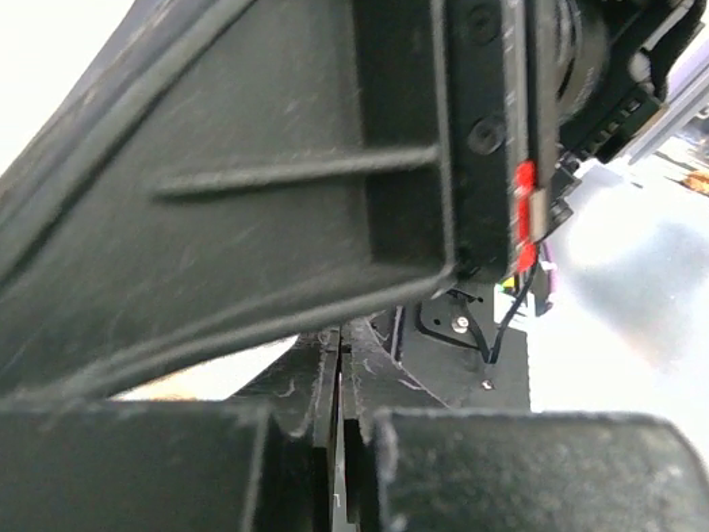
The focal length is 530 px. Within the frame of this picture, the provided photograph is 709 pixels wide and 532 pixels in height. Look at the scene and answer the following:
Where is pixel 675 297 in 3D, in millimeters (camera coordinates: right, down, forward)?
(363, 35, 599)

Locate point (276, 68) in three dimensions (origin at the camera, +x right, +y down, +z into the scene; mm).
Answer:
(-12, -29, 77)

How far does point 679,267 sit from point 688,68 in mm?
242

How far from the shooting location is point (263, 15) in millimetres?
74

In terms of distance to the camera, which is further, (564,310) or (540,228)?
(564,310)

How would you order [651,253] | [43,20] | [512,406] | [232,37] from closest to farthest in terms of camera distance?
[232,37], [512,406], [43,20], [651,253]

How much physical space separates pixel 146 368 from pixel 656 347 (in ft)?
1.921

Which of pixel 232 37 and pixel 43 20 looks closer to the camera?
pixel 232 37

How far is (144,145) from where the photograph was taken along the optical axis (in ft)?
0.202

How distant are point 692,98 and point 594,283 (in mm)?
301

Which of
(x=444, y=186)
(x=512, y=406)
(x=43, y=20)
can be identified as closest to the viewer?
(x=444, y=186)

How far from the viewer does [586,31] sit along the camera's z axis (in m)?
0.155

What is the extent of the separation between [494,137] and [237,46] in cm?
4.4

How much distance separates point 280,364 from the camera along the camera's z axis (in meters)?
0.099

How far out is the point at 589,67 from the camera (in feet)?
0.536

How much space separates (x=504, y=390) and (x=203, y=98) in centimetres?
41.5

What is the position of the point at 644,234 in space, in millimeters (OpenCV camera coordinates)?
(357, -39, 649)

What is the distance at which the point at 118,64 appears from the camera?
0.206ft

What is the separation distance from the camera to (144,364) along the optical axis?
0.064 meters

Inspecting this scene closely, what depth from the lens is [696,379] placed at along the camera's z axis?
532 millimetres

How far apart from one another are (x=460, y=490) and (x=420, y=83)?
71mm

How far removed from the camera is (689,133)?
2.726 ft

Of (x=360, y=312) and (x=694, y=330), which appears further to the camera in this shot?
(x=694, y=330)
